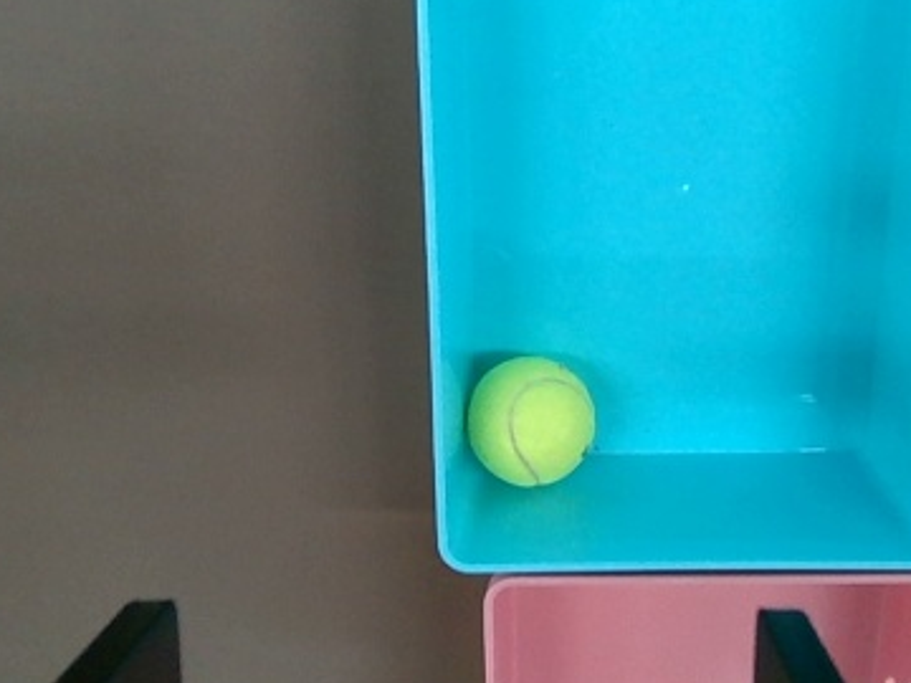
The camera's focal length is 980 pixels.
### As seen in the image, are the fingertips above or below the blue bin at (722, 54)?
The fingertips appear below the blue bin at (722, 54) in the image.

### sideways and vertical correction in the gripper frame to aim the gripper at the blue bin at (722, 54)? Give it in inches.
Shift 4.1 in right and 5.1 in up.

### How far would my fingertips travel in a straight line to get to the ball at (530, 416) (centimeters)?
Around 31.6 cm to the ball at (530, 416).

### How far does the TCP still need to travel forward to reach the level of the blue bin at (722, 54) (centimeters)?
About 33.8 cm, forward only.

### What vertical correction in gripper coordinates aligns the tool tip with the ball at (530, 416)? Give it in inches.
Shift 1.8 in down.

